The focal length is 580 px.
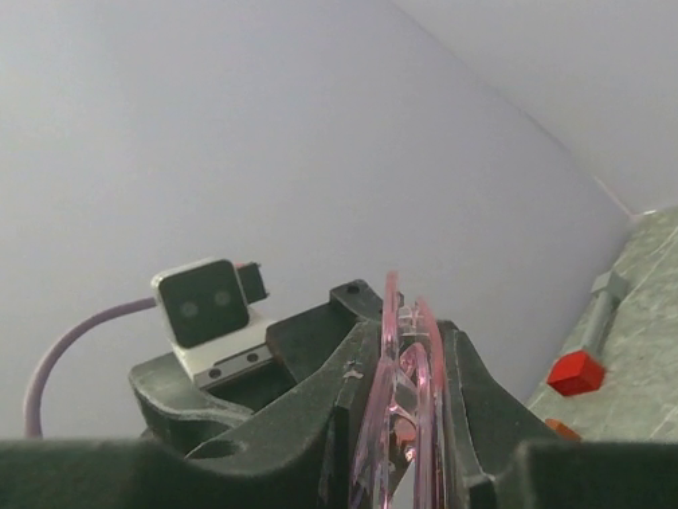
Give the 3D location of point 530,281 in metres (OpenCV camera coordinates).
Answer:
(0.282, 0.039, 0.824)

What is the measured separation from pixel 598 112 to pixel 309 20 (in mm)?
416

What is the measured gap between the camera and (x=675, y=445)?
3.0 centimetres

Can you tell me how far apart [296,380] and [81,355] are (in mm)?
515

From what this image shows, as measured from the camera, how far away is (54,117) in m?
0.77

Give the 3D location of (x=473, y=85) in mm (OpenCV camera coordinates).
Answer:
(201, -253, 856)

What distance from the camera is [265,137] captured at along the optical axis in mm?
801

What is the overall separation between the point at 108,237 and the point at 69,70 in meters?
0.21

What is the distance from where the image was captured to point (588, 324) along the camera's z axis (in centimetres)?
70.1

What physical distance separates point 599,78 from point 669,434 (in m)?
0.43

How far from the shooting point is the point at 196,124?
2.593 ft

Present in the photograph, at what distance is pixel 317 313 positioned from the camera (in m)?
0.33

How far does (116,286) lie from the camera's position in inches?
29.49

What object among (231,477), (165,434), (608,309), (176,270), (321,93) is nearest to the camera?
(231,477)

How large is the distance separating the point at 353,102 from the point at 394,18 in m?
0.15

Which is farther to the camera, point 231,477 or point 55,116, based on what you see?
point 55,116

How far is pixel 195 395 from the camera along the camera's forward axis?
0.864 ft

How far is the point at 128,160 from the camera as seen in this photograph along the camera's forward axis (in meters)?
0.77

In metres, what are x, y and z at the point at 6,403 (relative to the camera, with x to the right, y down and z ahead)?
(-0.368, 0.168, 0.717)

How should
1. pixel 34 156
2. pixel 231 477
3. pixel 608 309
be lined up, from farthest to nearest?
pixel 34 156 → pixel 608 309 → pixel 231 477

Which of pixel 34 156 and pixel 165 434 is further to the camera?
pixel 34 156

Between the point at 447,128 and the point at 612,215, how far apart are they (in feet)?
0.97

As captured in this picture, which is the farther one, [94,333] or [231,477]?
[94,333]
